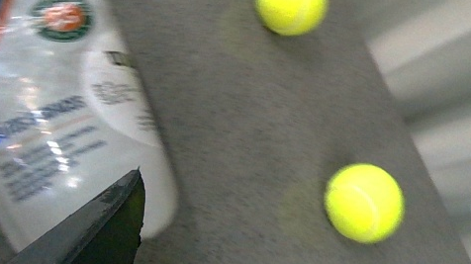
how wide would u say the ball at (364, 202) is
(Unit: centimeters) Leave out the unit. 7.0
